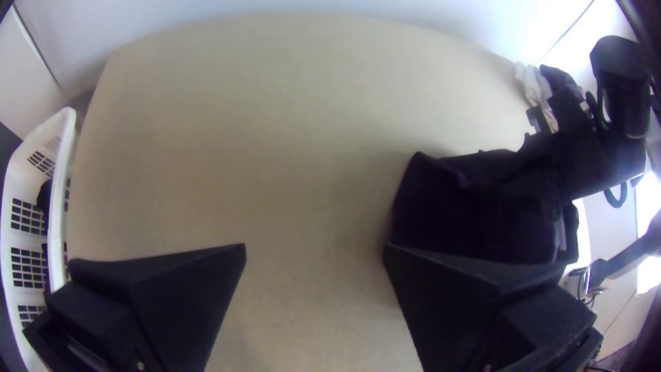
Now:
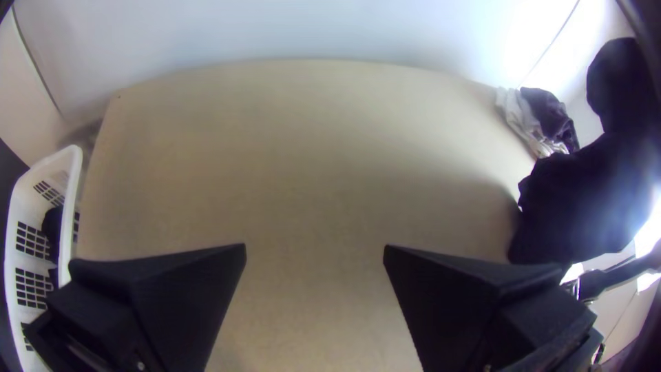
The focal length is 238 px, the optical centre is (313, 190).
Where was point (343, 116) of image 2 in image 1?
[363, 73]
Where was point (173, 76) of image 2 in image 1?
[175, 34]
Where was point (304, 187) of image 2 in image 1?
[322, 145]
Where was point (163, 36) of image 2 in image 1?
out of view
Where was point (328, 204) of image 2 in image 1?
[349, 164]
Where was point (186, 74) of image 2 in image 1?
[190, 31]
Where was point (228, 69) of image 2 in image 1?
[235, 24]
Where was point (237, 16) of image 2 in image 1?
out of view
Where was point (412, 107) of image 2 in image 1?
[434, 70]
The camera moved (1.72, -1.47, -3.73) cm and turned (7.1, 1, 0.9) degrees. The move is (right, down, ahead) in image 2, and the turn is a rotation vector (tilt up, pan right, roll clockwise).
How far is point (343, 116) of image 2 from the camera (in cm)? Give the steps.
Match in image 1: (363, 73)
Lens distortion: too large to triangulate
Depth by eye ≈ 38.8 cm
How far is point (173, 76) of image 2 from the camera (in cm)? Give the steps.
Match in image 1: (175, 34)
Lens distortion: too large to triangulate
Depth by eye ≈ 38.8 cm
